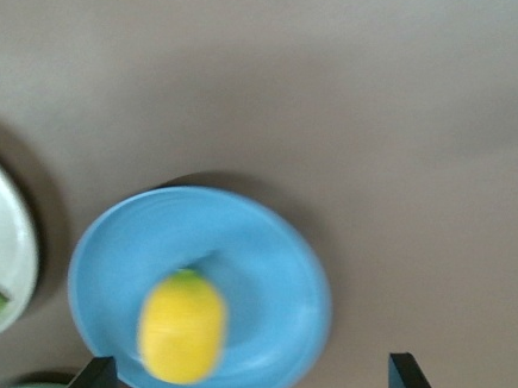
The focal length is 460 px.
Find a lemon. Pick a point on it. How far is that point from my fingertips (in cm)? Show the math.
Where the fingertips would meet: pixel (254, 361), depth: about 16.4 cm
Lemon: pixel (183, 325), depth: about 31.5 cm
Ahead = object depth - fingertip depth = 31.5 - 16.4 = 15.1 cm
Right of the fingertips: about -5.8 cm
Down from the fingertips: about 3.1 cm
Distance = sqrt(ahead^2 + right^2 + down^2) = sqrt(15.1^2 + (-5.8)^2 + 3.1^2) = 16.5 cm
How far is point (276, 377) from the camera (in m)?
0.374
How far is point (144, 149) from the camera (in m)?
0.347
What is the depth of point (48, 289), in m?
0.394
